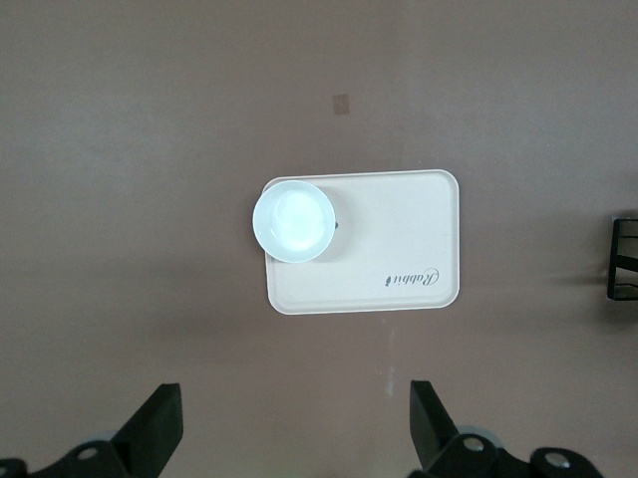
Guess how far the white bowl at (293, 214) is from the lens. about 59.2 centimetres
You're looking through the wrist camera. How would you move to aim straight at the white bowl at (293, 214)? left by 3.4 centimetres, then up by 6.8 centimetres
